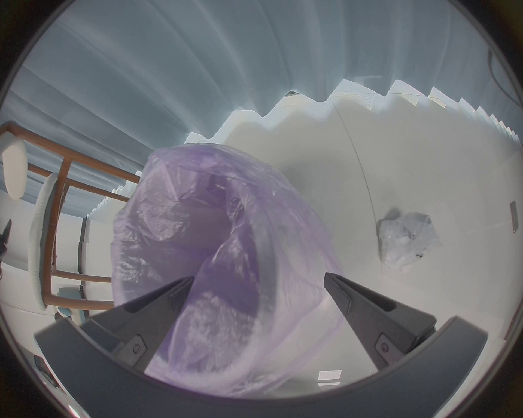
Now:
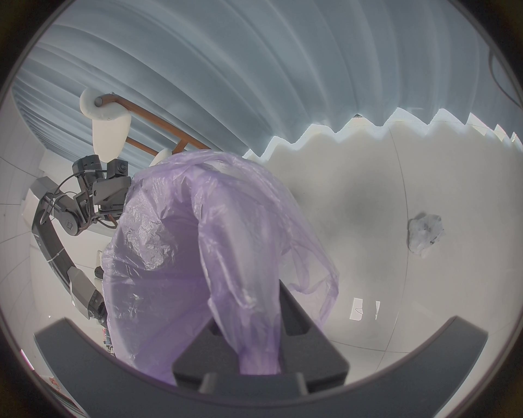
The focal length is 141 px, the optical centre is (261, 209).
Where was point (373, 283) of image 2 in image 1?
[338, 318]
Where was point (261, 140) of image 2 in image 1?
[174, 140]
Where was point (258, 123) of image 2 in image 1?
[165, 119]
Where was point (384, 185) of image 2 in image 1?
[336, 181]
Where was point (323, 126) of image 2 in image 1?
[247, 111]
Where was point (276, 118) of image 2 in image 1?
[182, 107]
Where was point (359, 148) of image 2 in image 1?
[296, 134]
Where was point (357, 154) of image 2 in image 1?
[294, 142]
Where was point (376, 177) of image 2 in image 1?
[323, 170]
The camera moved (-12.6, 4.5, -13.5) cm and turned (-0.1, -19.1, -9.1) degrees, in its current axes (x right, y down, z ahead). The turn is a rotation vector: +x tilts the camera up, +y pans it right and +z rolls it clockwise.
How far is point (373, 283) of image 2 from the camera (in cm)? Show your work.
In image 1: (338, 318)
Lens distortion: too large to triangulate
Depth ≈ 30.1 cm
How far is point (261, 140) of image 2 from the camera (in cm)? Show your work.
In image 1: (174, 140)
Lens distortion: too large to triangulate
Depth ≈ 66.1 cm
